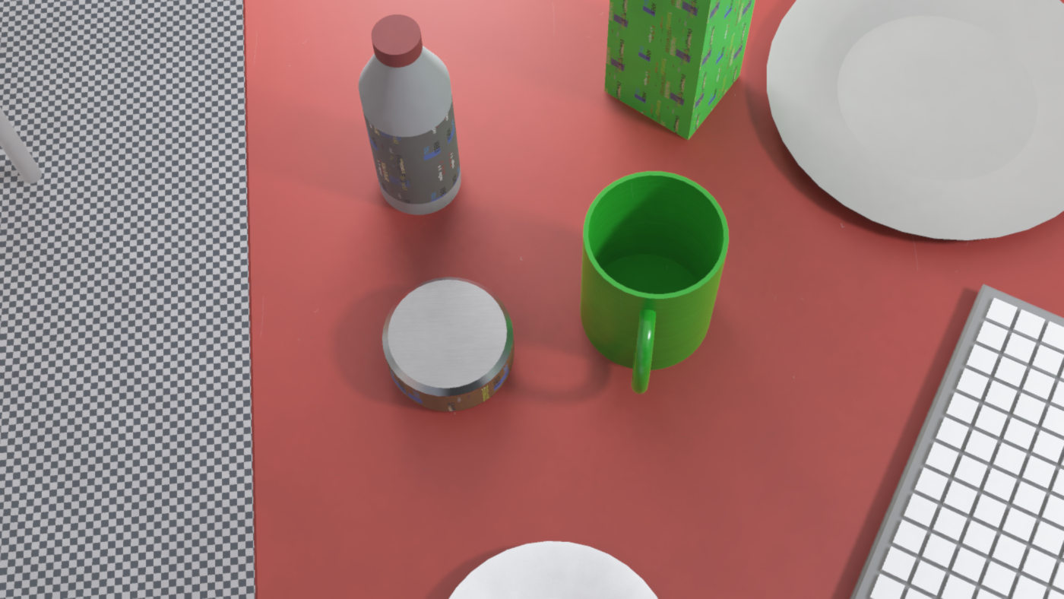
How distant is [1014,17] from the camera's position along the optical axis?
102.3cm

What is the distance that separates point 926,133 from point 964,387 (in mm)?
202

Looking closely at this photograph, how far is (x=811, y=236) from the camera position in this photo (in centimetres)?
95.7

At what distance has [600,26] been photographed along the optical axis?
3.405 ft

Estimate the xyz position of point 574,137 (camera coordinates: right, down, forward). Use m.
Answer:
(0.031, -0.117, 0.995)

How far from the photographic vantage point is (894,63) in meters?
1.014

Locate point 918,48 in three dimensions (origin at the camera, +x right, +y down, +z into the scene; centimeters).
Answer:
(28.6, -18.6, 102.0)

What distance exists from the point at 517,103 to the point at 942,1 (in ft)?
1.083

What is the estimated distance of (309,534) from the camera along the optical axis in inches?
34.18

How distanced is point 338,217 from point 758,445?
0.330 meters

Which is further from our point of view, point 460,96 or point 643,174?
point 460,96

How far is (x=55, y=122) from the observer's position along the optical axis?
80.25 inches

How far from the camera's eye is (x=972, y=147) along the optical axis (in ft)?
3.221

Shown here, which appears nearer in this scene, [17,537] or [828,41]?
[828,41]

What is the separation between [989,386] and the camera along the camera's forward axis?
0.891 meters

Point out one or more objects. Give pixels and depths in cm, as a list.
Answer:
- mug (650, 256): 94.7 cm
- plate (926, 109): 99.6 cm

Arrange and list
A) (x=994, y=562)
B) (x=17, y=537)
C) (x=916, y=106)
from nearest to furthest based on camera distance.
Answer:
(x=994, y=562), (x=916, y=106), (x=17, y=537)

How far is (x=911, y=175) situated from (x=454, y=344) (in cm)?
34.9
